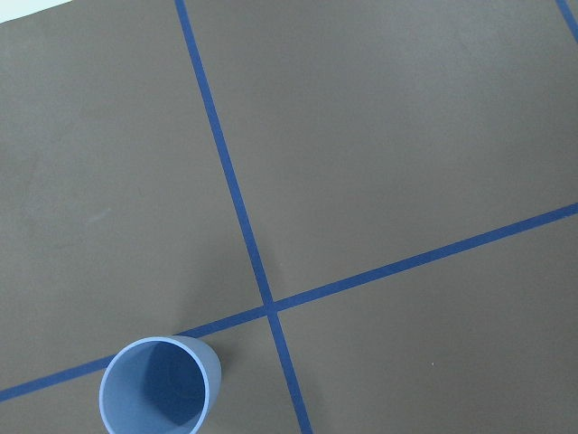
(1) Now find how far pixel 402,305 is from pixel 520,50.
A) 15.4 cm
B) 29.8 cm
Solution: B
(2) Checking: how far is pixel 244,121 from my camera right now?
A) 43.9 cm
B) 66.1 cm
C) 99.6 cm
Solution: A
(3) Let me check the distance from pixel 372,16 to pixel 76,377.
A) 77.3 cm
B) 47.6 cm
C) 125.5 cm
D) 29.3 cm
Solution: B
(4) distance pixel 358,333 and pixel 244,121
A) 13.1 cm
B) 24.1 cm
C) 7.1 cm
Solution: B
(5) How far is pixel 358,333 from where the picture was taken?
A) 68.0 cm
B) 39.8 cm
C) 116.4 cm
Solution: B
